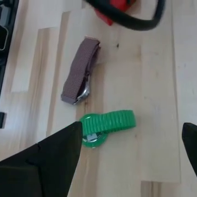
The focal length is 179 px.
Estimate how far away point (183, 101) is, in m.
0.212
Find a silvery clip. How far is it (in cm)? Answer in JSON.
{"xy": [79, 71], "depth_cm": 23.5}
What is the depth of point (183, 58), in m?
0.226
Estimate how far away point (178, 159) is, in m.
0.198
